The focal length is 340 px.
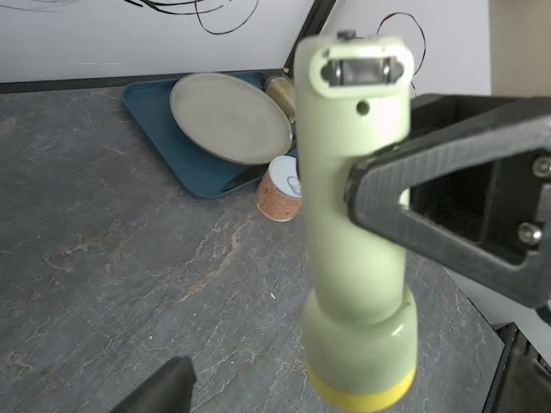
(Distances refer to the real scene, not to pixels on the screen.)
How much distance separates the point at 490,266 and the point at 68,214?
45.0cm

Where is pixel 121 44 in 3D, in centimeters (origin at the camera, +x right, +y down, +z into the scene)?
(-23.0, -23.7, 56.9)

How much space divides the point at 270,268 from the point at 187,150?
8.22 inches

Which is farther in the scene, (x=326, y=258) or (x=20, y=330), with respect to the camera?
(x=20, y=330)

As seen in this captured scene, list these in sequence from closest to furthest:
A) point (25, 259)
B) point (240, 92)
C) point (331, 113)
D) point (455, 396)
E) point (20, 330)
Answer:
point (331, 113)
point (20, 330)
point (25, 259)
point (455, 396)
point (240, 92)

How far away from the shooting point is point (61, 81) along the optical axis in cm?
56.2

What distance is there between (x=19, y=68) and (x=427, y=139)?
23.46 inches

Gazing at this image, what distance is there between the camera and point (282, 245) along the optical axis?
521 mm

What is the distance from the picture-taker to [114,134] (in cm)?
52.1

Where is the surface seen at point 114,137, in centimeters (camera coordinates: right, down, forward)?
(-21.1, -9.1, 51.8)

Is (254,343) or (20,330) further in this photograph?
(254,343)

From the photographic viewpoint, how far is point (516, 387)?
0.081 m

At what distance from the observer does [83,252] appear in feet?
1.390

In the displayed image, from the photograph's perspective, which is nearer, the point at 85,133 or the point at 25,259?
the point at 25,259

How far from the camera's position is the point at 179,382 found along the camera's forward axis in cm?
9.8

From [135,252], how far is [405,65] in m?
0.415

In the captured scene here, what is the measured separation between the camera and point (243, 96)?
2.107 ft

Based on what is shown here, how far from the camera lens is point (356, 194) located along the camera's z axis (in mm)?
89

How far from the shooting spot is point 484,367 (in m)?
0.533

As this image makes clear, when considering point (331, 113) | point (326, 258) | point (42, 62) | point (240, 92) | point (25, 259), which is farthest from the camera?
point (240, 92)

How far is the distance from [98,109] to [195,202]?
0.604 feet

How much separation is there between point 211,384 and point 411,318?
32.6 cm

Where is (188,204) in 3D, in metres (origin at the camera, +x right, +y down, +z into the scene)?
(-0.112, -0.004, 0.501)
